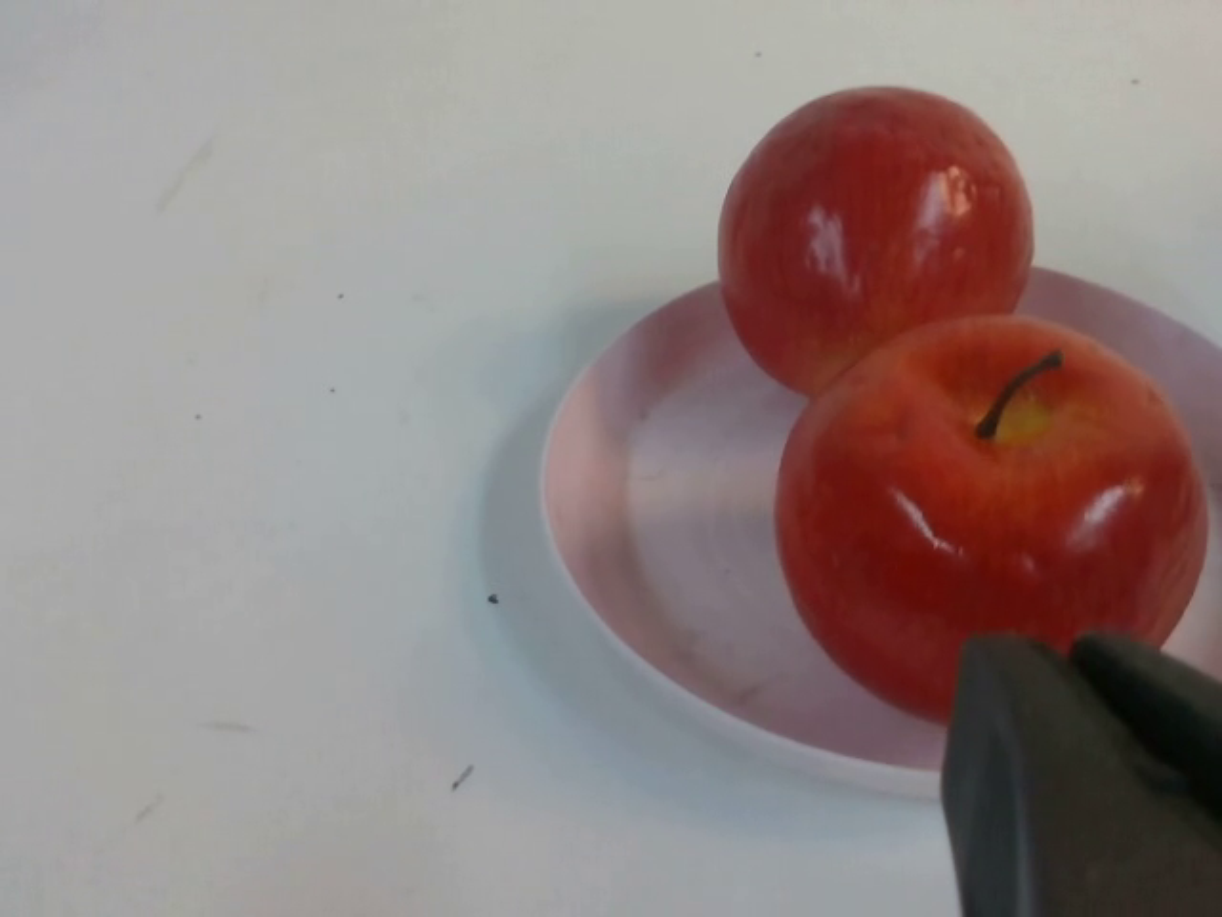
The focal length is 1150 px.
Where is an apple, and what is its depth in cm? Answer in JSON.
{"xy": [995, 478], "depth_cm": 20.8}
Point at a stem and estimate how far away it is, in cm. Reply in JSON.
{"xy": [1054, 362], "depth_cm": 21.8}
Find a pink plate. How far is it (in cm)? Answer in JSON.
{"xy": [669, 430], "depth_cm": 32.8}
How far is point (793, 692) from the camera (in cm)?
26.1
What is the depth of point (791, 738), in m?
0.250
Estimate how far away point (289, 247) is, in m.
0.423
